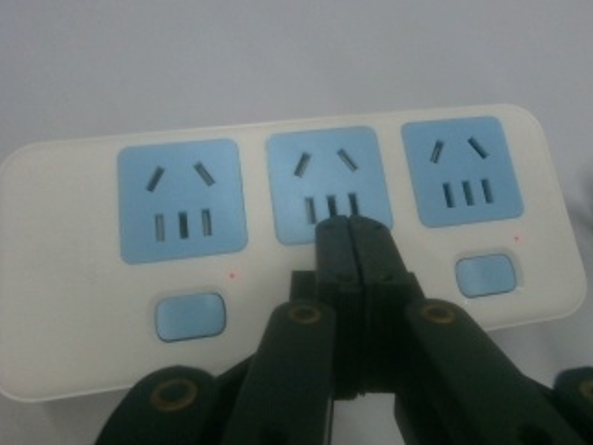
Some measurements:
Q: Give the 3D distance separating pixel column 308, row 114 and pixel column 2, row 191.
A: 101 millimetres.
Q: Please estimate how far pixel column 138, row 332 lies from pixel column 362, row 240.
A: 63 millimetres.
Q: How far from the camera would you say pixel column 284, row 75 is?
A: 159 millimetres.
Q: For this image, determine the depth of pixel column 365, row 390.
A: 82 millimetres.
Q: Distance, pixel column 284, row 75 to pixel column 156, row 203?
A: 78 millimetres.
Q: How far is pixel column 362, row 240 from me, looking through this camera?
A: 87 millimetres.
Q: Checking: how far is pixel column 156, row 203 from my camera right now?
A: 113 millimetres.
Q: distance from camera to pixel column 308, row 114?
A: 156 millimetres.
